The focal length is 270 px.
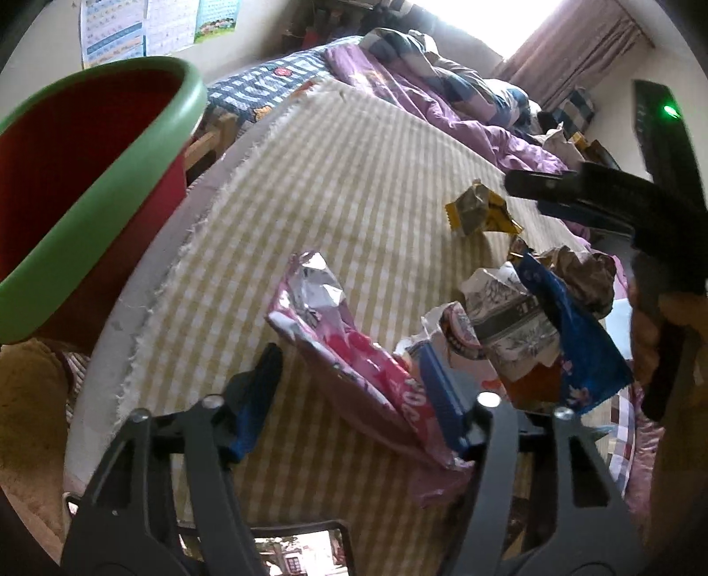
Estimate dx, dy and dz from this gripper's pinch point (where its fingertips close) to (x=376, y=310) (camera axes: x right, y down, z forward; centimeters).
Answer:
(1.4, -1.5, 3.3)

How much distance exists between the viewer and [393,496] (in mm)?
117

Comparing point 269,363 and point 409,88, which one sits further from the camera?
point 409,88

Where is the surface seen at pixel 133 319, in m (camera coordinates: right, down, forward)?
(-0.117, 0.022, 0.108)

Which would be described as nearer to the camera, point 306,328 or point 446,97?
point 306,328

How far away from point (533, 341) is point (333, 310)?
130 millimetres

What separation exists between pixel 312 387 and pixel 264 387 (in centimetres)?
4.5

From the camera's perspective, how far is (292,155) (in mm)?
194

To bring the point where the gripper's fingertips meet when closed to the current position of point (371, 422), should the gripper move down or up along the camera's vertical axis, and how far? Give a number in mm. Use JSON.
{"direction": "down", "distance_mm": 32}

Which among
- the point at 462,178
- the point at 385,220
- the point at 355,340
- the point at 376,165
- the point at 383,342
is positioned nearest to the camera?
the point at 355,340

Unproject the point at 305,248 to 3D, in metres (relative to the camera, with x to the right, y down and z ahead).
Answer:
(-0.029, -0.018, 0.164)

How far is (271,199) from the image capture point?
170 mm

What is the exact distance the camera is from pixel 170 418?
2.60 inches

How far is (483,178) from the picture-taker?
0.29 metres

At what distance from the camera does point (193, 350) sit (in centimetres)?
11.6

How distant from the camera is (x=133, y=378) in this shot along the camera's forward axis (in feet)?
0.32

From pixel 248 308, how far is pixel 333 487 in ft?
0.35

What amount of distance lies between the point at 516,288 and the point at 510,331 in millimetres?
28

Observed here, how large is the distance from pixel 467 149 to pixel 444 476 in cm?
35.8

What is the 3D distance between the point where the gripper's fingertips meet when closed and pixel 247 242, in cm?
8.6

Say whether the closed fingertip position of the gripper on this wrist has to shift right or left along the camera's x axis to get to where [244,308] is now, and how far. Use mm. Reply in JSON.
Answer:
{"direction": "left", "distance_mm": 57}

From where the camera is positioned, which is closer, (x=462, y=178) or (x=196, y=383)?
(x=196, y=383)

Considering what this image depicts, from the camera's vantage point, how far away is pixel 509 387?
155mm

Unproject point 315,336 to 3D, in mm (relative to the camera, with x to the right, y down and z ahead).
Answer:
(-16, 24, 110)

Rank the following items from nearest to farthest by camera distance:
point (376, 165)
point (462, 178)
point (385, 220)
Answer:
point (385, 220), point (376, 165), point (462, 178)

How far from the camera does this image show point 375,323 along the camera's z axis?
0.525ft

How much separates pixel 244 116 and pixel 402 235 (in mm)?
720
